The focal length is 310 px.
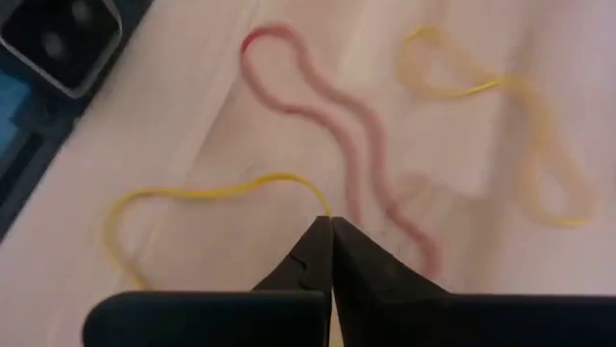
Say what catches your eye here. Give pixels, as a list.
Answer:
- yellow rubber band (207, 194)

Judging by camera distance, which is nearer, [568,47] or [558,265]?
[558,265]

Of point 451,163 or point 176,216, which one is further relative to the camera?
point 451,163

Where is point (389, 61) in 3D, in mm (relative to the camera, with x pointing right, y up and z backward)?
(45, 61, -165)

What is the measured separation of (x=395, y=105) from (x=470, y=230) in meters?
0.072

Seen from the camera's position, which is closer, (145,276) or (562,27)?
(145,276)

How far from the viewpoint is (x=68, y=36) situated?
5.35 inches

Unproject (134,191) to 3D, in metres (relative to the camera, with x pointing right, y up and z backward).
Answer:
(-0.075, -0.007, -0.137)

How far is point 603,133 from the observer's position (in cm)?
17.1

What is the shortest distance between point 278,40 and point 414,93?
76 mm

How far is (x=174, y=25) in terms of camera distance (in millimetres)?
156

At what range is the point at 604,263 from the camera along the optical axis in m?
0.154

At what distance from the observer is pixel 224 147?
0.477ft

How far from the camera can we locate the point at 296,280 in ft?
0.204

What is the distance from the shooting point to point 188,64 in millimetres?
152

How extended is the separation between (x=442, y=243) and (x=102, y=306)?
0.144m

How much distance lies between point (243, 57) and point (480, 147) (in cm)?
13.0

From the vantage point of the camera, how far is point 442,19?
175 mm
